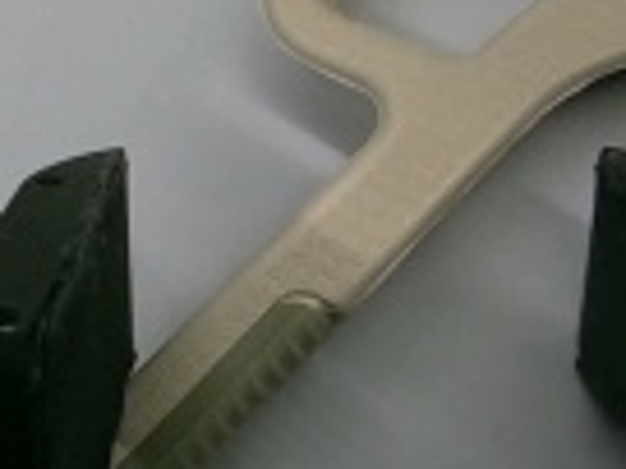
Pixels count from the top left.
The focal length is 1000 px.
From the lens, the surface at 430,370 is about 4.3 inches away.
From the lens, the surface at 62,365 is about 2.9 inches away.
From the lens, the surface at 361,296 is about 4.4 inches away.
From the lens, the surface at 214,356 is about 4.4 inches away.
